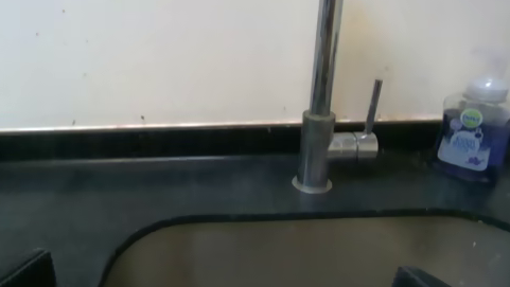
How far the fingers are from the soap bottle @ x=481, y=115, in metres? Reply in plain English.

The soap bottle @ x=481, y=115 is located 0.379 metres from the end effector's fingertips.

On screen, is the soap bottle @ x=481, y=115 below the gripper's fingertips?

No.

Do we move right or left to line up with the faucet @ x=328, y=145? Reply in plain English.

The lateral correction needed for the faucet @ x=328, y=145 is to the right.

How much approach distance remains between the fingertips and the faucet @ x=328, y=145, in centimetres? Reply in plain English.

The axial distance from the jaws to the faucet @ x=328, y=145 is 24.1 centimetres.

